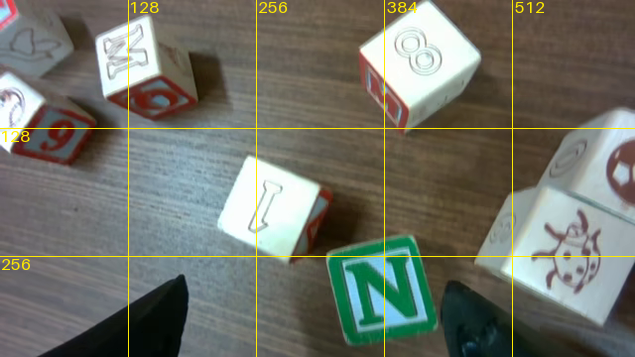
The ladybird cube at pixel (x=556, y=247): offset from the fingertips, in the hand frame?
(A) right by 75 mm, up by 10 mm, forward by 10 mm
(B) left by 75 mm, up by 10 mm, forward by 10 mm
(A) right by 75 mm, up by 10 mm, forward by 10 mm
